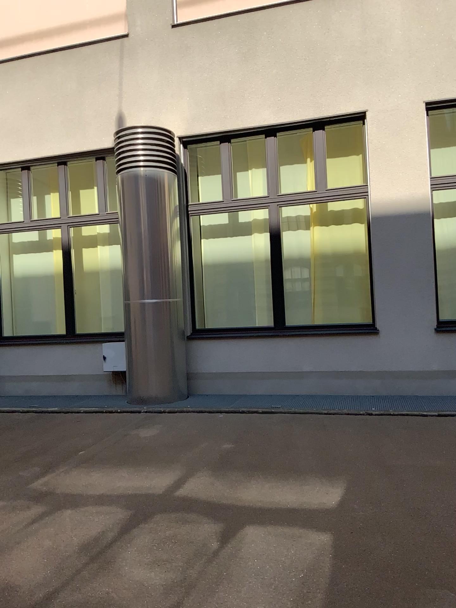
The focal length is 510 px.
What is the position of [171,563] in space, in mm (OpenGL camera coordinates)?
(-307, -1379, -2676)

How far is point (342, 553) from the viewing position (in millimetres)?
2699

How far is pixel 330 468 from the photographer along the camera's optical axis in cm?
395

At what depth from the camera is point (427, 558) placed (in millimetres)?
2619

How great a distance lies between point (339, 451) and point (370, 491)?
87 cm

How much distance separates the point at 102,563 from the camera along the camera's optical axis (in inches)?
107

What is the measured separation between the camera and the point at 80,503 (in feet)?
11.6

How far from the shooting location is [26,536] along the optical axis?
10.1ft

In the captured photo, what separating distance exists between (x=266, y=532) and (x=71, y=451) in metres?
2.42

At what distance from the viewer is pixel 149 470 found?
13.4 feet

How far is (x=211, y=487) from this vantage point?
145 inches

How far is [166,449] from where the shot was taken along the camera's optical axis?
4625mm

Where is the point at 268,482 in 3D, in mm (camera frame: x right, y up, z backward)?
(291, -1326, -3727)

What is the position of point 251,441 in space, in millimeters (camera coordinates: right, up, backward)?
(214, -1306, -4734)
